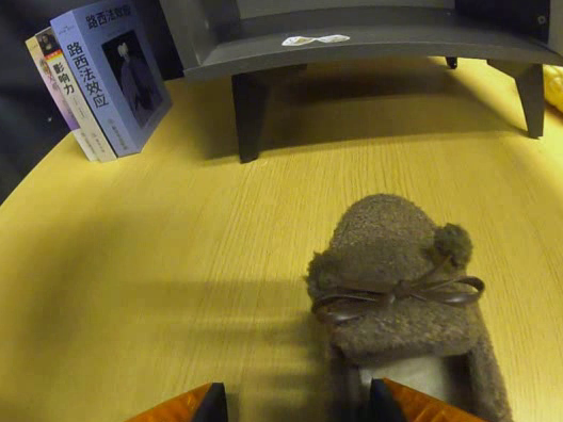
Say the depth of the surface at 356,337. 13.7cm
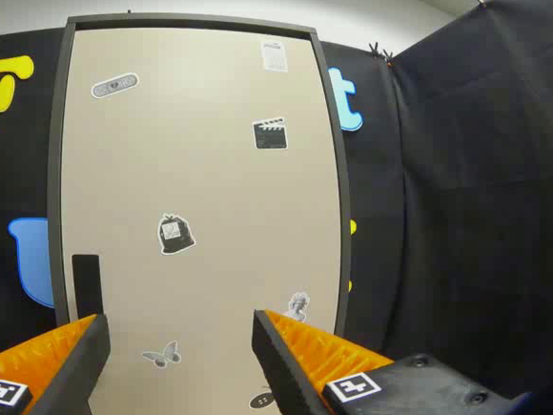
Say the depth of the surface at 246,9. 101.3cm
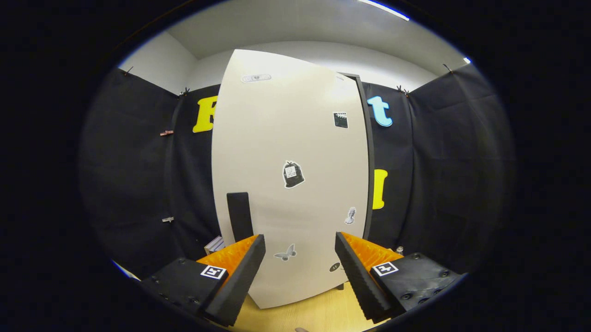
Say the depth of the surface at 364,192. 39.3cm
